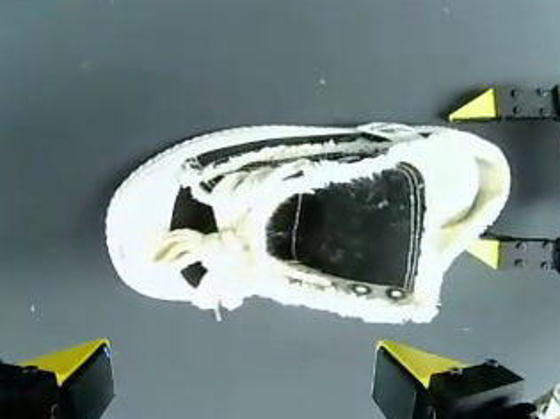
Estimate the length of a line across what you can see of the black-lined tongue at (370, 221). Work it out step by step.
Physical size ≈ 6.7 cm
Endpoints: (279, 207), (421, 229)
Size in the image = √((421 − 279)² + (229 − 207)²) = 144 px
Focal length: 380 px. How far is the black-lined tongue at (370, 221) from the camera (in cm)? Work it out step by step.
Distance = focal length × physical size ÷ size in the image = 380 × 6.7 ÷ 144 = 17.7 cm
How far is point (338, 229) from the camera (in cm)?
16.9
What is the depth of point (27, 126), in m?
0.231
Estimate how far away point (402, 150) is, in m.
0.156
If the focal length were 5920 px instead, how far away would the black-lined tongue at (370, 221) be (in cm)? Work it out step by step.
Distance = focal length × physical size ÷ size in the image = 5920 × 6.7 ÷ 144 = 275.4 cm
